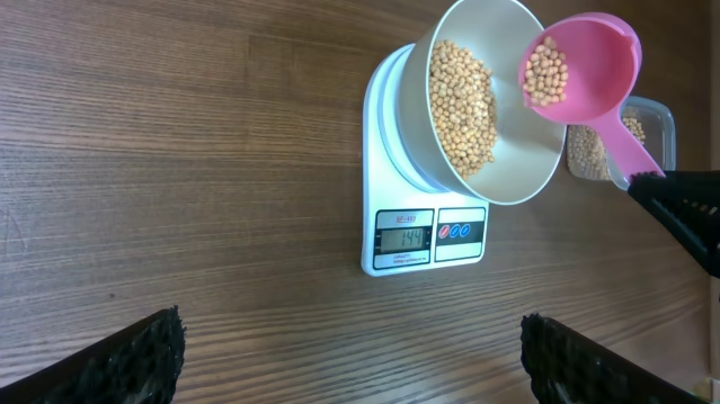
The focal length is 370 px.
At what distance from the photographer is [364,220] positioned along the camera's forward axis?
324 mm

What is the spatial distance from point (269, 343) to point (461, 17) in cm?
31.0

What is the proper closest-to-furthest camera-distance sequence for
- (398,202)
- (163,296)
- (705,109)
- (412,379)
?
(163,296) → (398,202) → (412,379) → (705,109)

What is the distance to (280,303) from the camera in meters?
0.302

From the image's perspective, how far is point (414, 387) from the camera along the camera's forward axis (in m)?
0.372

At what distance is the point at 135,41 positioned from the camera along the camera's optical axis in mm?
251

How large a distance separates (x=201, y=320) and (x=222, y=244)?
2.28 inches

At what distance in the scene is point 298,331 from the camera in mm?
310

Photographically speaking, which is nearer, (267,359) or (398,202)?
(267,359)

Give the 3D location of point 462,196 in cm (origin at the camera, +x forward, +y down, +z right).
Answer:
(37.1, -0.6, 10.4)

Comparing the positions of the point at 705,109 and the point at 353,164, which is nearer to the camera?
the point at 353,164

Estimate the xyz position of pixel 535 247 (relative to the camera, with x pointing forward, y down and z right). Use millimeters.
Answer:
(467, 58, 226)

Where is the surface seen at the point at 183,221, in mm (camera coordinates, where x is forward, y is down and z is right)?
(266, 14, -129)

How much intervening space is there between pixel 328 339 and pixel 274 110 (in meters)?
0.203

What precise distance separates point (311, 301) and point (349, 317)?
0.043 metres

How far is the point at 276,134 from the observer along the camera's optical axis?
0.983 feet

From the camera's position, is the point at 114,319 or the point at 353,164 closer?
the point at 114,319

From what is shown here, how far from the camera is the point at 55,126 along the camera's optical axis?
0.230 meters

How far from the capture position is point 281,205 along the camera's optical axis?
30.2 cm

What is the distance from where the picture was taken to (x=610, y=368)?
0.222 feet

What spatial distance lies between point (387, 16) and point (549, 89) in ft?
0.563

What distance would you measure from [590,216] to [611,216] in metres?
0.057

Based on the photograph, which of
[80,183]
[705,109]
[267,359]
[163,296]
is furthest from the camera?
[705,109]
